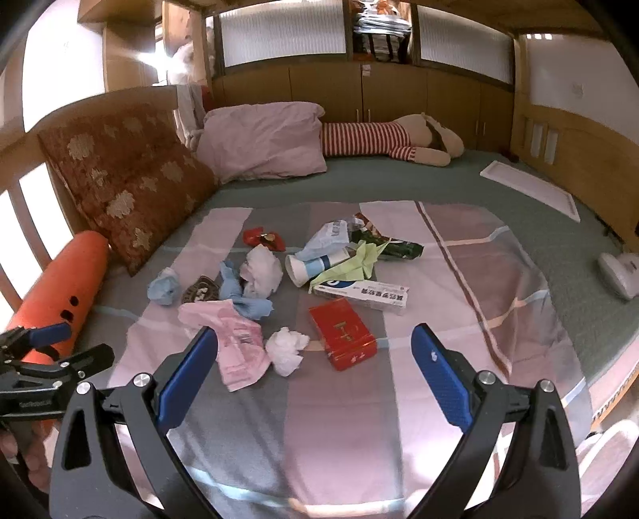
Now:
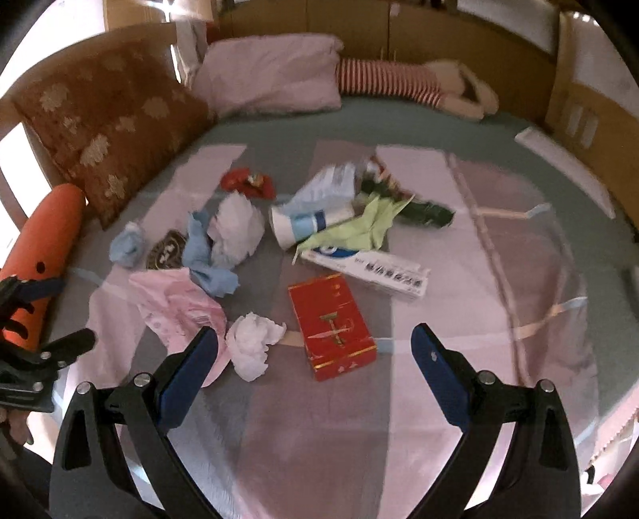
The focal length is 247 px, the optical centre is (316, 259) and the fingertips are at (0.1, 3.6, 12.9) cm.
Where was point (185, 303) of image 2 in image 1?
[232, 323]
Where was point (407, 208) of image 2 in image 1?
[387, 248]
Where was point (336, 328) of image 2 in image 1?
[346, 333]
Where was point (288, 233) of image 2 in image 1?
[303, 273]
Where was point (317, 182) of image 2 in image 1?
[321, 234]
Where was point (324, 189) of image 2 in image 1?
[327, 239]
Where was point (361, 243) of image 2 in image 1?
[356, 276]
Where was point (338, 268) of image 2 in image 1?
[342, 294]
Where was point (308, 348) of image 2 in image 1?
[328, 348]
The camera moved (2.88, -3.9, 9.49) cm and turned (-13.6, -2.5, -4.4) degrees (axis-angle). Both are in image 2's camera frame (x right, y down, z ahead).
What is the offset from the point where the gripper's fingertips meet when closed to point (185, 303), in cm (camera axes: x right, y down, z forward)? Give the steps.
Match in image 1: (232, 323)
Lens distortion: too large to triangulate
Estimated depth: about 19.9 cm
Right of the camera: about -11.9 cm
Down from the camera: about 4.0 cm
Offset = (right, down, depth) - fingertips = (-11.9, 4.0, 19.9) - (0.1, 3.6, 12.9) = (-12.0, 0.4, 7.0) cm
Would closing now pinch that exact spot? no
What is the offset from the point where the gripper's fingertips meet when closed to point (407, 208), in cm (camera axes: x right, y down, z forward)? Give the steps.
Match in image 1: (387, 248)
Lens distortion: too large to triangulate
Estimated depth: about 28.7 cm
Right of the camera: about 11.3 cm
Down from the camera: about -6.3 cm
Offset = (right, down, depth) - fingertips = (11.3, -6.3, 28.7) - (0.1, 3.6, 12.9) = (11.2, -9.9, 15.8) cm
Would closing now pinch that exact spot? no
